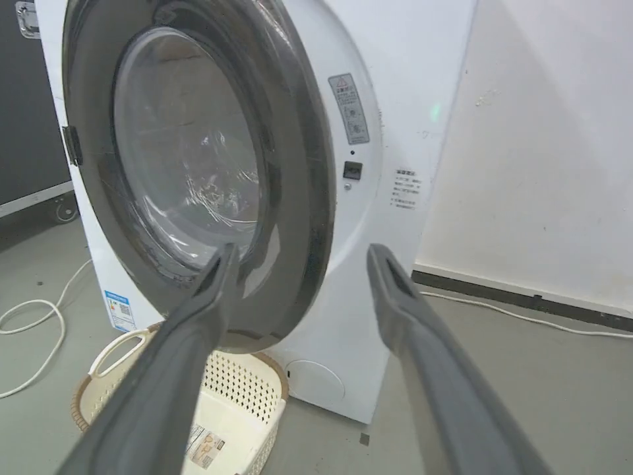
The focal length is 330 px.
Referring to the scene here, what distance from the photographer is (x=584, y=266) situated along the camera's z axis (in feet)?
2.896

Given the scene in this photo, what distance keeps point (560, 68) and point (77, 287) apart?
4.480 feet

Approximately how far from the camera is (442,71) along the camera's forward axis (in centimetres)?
33.0

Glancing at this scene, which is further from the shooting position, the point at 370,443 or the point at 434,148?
the point at 370,443

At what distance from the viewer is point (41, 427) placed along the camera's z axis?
53.8cm

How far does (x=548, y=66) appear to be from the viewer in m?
0.734

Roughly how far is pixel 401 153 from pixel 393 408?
0.531 meters

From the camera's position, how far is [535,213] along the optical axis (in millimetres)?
863

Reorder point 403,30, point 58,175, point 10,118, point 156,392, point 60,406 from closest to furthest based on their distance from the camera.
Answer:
point 156,392 < point 403,30 < point 60,406 < point 10,118 < point 58,175

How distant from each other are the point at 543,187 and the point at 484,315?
0.374m

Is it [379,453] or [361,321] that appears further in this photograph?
[379,453]

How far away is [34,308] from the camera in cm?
80.3

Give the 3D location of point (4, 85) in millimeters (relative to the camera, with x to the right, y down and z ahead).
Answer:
(-945, -462, 870)

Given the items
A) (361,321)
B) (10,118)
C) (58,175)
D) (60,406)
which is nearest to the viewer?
(361,321)

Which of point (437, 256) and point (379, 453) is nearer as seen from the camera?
point (379, 453)

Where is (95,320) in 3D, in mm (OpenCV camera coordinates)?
(-568, 215, 784)

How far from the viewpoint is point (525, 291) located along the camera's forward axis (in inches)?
37.13

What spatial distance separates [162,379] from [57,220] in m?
1.533

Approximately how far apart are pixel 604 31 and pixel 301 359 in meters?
0.914

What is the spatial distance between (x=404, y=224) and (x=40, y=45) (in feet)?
4.180

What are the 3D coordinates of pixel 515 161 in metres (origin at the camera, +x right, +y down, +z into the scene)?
(0.495, -0.189, 0.831)

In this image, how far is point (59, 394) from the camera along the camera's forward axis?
60.0cm

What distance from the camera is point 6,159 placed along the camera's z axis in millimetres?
923
